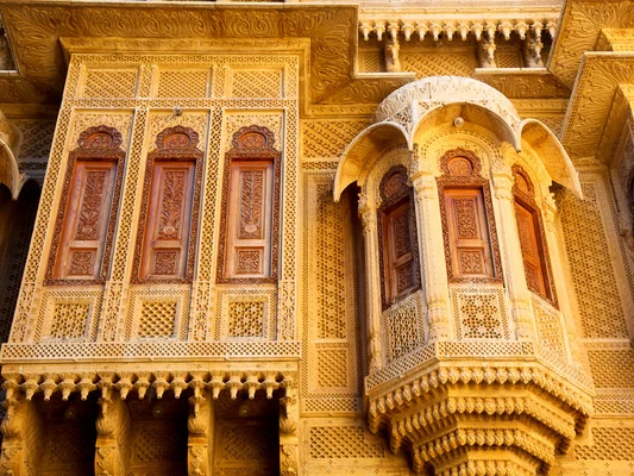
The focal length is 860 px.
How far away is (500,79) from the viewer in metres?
8.71

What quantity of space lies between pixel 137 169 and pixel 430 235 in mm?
2568

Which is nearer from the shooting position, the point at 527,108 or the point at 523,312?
the point at 523,312

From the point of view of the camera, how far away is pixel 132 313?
21.5 ft

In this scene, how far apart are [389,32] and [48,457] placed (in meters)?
5.49

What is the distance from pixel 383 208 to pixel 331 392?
173 cm

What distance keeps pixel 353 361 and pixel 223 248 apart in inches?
58.1

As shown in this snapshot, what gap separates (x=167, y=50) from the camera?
8239mm

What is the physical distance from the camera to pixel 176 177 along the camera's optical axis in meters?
7.47

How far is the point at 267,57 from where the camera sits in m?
8.24

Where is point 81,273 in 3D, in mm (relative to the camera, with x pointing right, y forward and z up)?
(-1878, 6836, -280)

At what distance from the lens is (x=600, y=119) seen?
8.35 m

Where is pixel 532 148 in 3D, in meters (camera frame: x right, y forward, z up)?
(2.00, 7.95, 0.83)

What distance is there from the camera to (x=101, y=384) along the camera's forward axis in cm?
616

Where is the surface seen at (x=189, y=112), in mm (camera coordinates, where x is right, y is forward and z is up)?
(-1166, 7857, 1150)

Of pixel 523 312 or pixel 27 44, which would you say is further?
pixel 27 44

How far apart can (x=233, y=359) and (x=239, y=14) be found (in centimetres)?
348

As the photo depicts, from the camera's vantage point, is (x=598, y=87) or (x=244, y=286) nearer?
(x=244, y=286)

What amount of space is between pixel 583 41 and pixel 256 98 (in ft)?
10.8

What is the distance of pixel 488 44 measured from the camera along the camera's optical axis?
9176 mm

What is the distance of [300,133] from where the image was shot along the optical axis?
8726 mm
